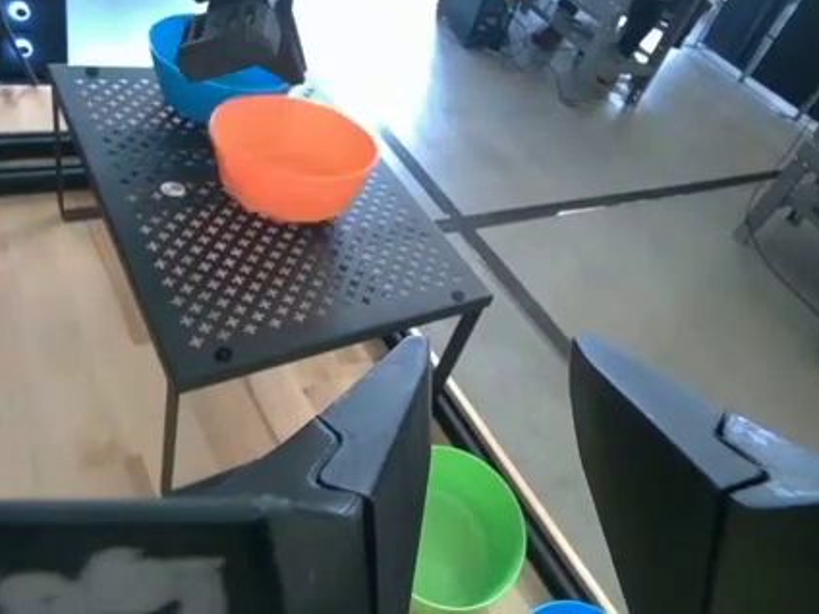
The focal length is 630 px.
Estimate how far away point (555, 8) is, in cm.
369.6
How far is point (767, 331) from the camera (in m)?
2.468
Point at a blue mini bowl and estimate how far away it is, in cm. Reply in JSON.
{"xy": [194, 99], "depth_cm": 47.9}
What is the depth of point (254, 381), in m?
0.525
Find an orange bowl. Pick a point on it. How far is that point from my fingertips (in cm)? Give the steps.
Where the fingertips would meet: at (516, 369), depth ≈ 10.9 cm
Orange bowl: at (296, 151), depth ≈ 49.4 cm
Ahead = object depth - fingertip depth = 49.4 - 10.9 = 38.5 cm
Right of the fingertips ≈ -13.5 cm
Down from the fingertips ≈ -10.5 cm
Distance = √(ahead² + right² + down²) = √(38.5² + (-13.5)² + (-10.5)²) = 42.1 cm
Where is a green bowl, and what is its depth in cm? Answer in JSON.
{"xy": [472, 543], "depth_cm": 47.9}
